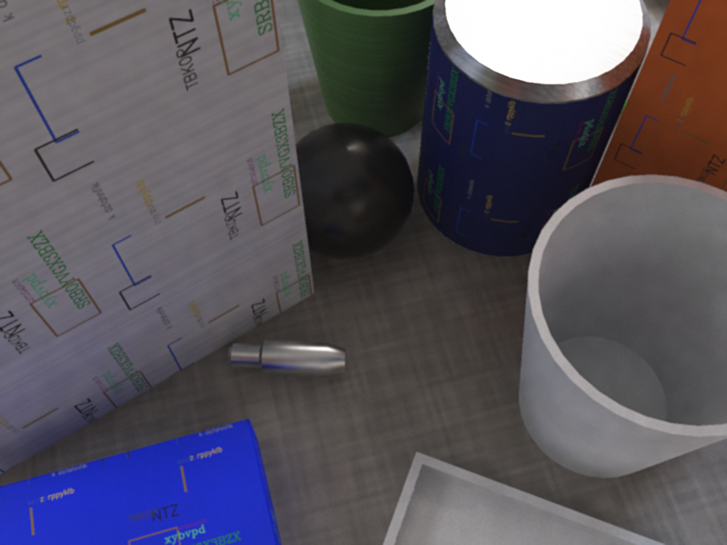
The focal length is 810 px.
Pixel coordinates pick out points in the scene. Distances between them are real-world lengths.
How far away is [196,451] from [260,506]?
30mm

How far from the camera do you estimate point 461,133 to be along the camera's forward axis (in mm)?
291

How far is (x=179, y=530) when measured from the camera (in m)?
0.274

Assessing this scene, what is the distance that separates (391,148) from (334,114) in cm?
7.0

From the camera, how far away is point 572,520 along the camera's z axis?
289 millimetres

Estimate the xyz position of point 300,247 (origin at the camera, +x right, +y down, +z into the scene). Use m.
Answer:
(-0.024, -0.009, 0.308)

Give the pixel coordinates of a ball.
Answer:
(353, 190)

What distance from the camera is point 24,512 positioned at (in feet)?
0.909

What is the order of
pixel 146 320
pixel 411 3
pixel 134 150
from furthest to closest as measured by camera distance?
pixel 411 3, pixel 146 320, pixel 134 150

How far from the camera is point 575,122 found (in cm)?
27.1

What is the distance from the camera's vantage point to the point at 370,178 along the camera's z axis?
31.1cm

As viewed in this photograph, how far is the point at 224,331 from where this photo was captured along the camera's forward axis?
326 mm

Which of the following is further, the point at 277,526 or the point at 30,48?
the point at 277,526

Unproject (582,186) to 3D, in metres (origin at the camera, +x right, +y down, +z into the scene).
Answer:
(0.086, -0.034, 0.320)

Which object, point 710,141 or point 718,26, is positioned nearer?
point 718,26

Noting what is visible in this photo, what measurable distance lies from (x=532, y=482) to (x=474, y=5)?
17.5 centimetres

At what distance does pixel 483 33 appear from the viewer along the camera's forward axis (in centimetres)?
26.9

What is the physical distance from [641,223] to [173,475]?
183mm
